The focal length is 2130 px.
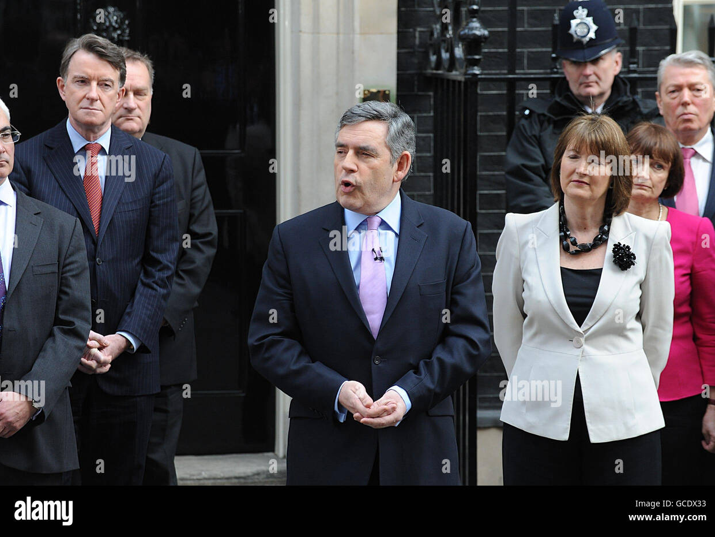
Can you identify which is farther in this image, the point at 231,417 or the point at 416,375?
the point at 231,417

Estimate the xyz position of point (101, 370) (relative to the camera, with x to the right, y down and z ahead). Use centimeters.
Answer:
(-100, 40, 829)

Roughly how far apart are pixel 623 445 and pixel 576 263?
713 mm

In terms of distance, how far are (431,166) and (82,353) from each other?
15.7ft

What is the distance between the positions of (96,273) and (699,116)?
10.3 ft

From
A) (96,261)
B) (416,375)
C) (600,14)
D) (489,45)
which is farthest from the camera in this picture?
(489,45)

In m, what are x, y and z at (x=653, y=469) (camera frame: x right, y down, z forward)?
(1.08, 0.73, 7.78)

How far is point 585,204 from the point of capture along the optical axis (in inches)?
313

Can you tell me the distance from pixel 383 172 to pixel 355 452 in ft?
3.11

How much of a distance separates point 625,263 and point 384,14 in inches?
170

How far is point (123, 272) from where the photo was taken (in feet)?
28.1

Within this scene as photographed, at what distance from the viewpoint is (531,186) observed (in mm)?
10046

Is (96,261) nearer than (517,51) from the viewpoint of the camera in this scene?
Yes

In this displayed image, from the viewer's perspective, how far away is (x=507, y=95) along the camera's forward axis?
10733 mm

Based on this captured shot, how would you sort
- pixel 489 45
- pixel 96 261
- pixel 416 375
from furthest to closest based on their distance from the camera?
pixel 489 45, pixel 96 261, pixel 416 375

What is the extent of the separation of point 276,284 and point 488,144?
5.24 metres

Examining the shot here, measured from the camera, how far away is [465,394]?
1053 centimetres

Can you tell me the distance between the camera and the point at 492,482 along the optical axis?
40.1 ft

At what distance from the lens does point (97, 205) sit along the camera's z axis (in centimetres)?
858

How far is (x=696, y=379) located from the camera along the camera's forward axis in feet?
29.4

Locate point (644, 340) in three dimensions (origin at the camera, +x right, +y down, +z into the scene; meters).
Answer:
(1.08, 0.27, 7.99)

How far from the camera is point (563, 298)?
25.3 feet

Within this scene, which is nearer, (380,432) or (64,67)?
(380,432)
